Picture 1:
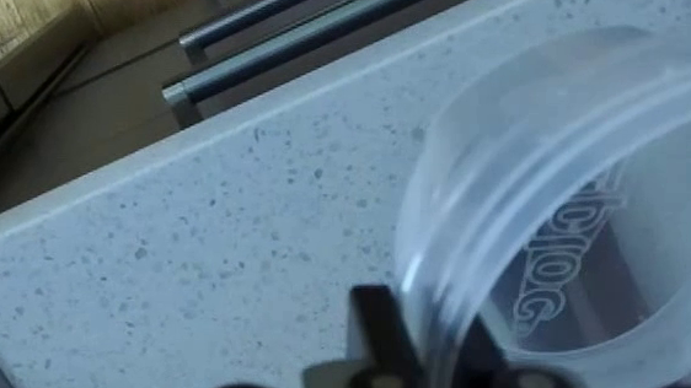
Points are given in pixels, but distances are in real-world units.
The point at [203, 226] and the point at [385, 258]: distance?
About 0.075 m
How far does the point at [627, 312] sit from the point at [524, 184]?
About 0.100 m
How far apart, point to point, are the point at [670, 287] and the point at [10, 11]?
About 1.106 m
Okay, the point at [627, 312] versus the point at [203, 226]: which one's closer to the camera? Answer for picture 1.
The point at [627, 312]
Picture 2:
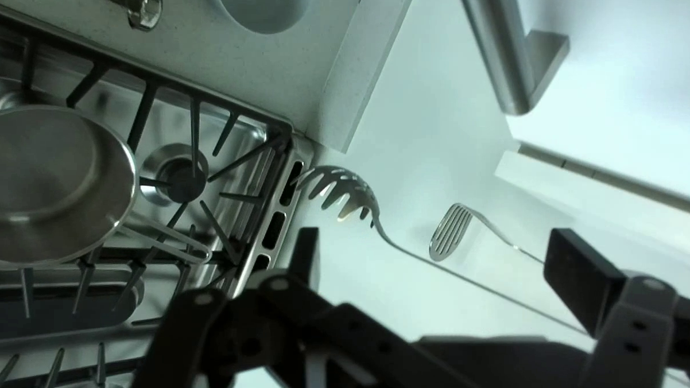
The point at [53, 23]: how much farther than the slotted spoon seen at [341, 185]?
About 0.147 m
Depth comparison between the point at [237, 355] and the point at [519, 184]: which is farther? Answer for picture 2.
The point at [519, 184]
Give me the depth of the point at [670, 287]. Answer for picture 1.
About 0.239 m
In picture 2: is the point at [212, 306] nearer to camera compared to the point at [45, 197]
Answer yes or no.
Yes
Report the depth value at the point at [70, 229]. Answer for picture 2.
About 0.491 m
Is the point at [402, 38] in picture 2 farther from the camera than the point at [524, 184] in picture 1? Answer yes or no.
Yes
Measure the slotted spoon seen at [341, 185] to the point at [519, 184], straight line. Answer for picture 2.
About 0.135 m
